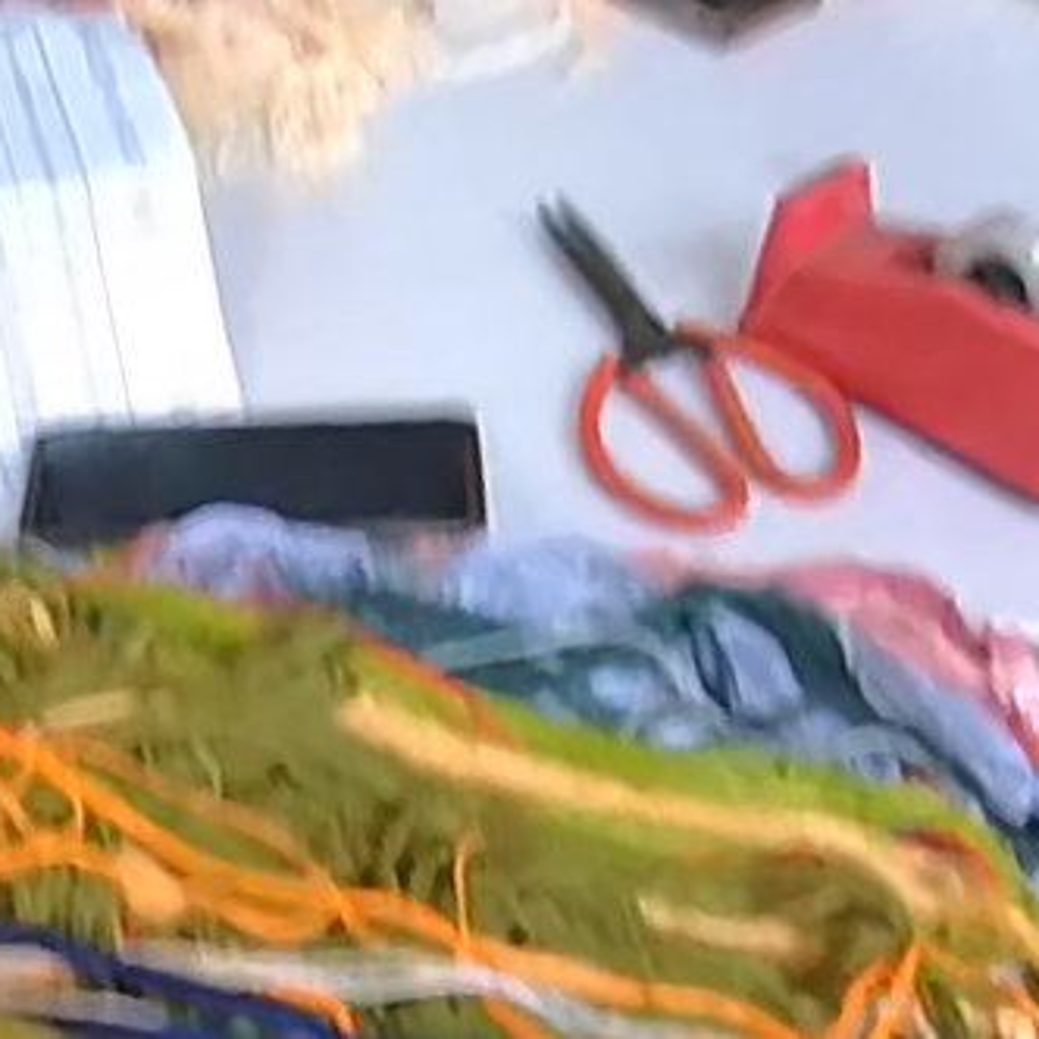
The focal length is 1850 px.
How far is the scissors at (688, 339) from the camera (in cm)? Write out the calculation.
Opposite edges: (537, 217), (861, 442)
Real size across the line of sight ≈ 16.0 cm
Size in pixels = √((861 − 537)² + (442 − 217)²) = 394 px
Depth = focal length × real size / size in pixels = 1850 × 16.0 / 394 = 75.1 cm
